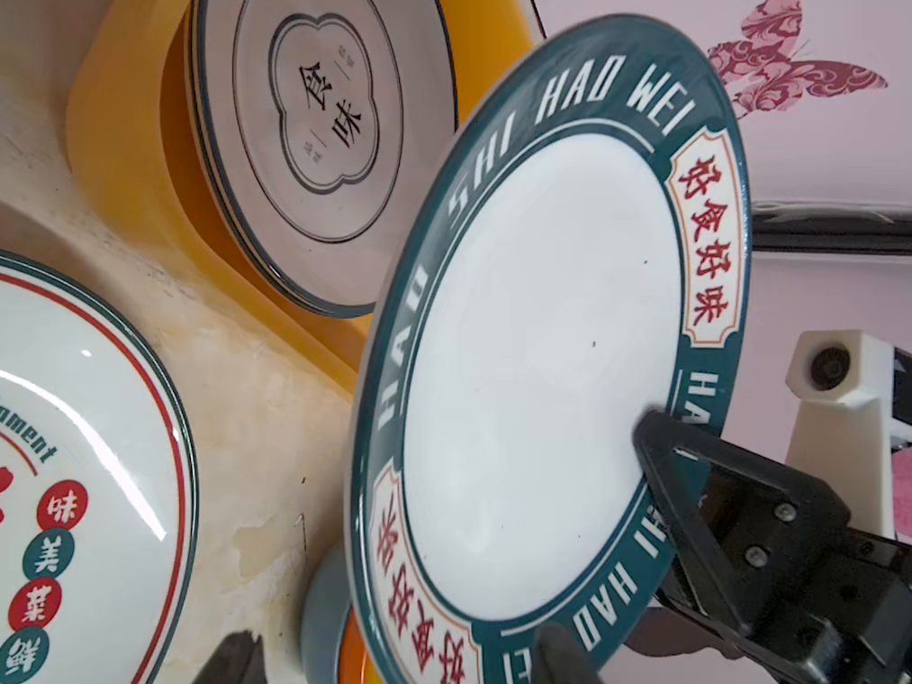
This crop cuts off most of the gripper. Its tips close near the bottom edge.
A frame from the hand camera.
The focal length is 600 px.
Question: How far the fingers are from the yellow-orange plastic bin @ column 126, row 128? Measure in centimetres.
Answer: I estimate 14.7 cm.

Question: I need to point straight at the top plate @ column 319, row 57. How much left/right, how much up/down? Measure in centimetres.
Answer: About 3.0 cm left and 6.4 cm up.

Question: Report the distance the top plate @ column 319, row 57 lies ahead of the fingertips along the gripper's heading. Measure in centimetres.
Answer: Looks like 25.9 cm.

